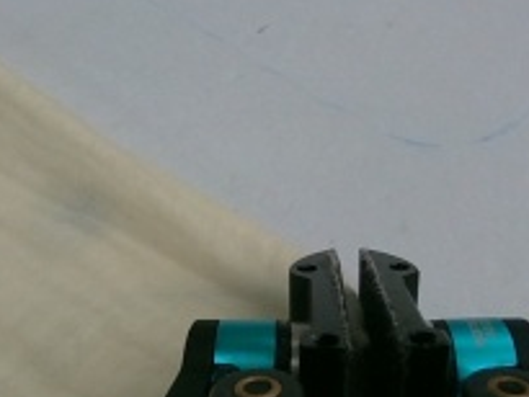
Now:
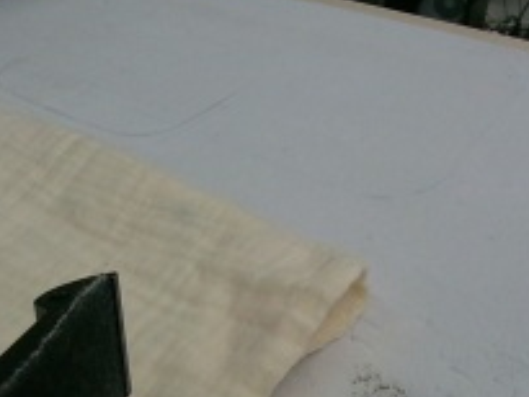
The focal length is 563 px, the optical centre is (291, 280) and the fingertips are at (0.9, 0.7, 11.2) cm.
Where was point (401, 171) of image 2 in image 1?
[453, 94]
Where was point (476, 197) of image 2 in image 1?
out of view
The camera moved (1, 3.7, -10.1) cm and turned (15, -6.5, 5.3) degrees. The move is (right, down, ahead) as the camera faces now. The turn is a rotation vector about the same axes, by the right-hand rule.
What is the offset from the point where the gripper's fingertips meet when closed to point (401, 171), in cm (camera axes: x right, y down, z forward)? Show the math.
Match in image 1: (453, 94)
Lens distortion: small
With the camera's turn undone = (453, 94) rotated by (-15, 6.5, -5.3) degrees = (503, 227)
Disparity in x = 503 - 401 = 102 px
Pixels from centre = 503 - 291 = 212 px
Depth = (focal length * move right - pixels from centre * move ahead) / disparity = (563 * 1 - 212 * (-10.1)) / 102 = (563 - (-2141.2)) / 102 = 2704.2 / 102 = 26.5 cm
Right of the camera = (x - centre x) * depth / focal length = (401 - 291) * 26.5 / 563 = 5.2 cm
Down from the camera = (y - centre y) * depth / focal length = (171 - 280) * 26.5 / 563 = -5.1 cm
From the fingertips = (right, down, depth) - fingertips = (5.2, -5.1, 26.5) - (0.9, 0.7, 11.2) = (4.3, -5.8, 15.3) cm
Between the fingers? no
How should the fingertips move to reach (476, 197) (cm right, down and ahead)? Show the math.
Match in image 1: out of view, so can't triangulate
Depth: about 25.0 cm
Right of the camera = (x - centre x) * depth / focal length = (476 - 291) * 25.0 / 563 = 8.2 cm
Down from the camera = (y - centre y) * depth / focal length = (197 - 280) * 25.0 / 563 = -3.7 cm
From the fingertips = (right, down, depth) - fingertips = (8.2, -3.7, 25.0) - (0.9, 0.7, 11.2) = (7.3, -4.4, 13.8) cm
Between the fingers? no
